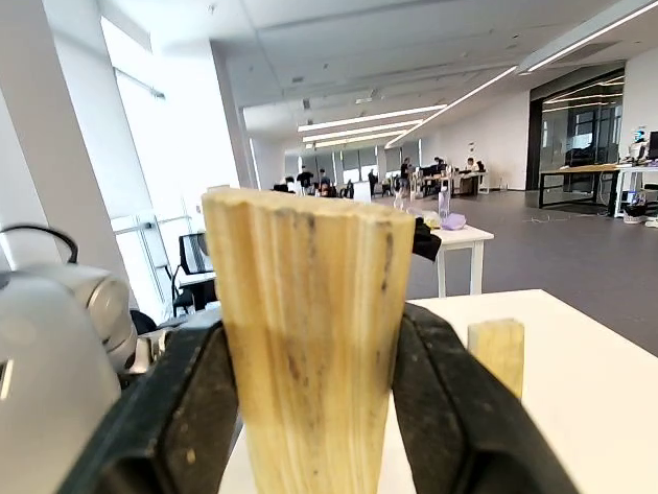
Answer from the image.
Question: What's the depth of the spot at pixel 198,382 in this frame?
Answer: 0.060 m

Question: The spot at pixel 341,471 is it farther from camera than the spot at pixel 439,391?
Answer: yes

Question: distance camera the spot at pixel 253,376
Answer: 0.076 m

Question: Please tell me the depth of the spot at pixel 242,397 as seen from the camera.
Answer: 0.079 m

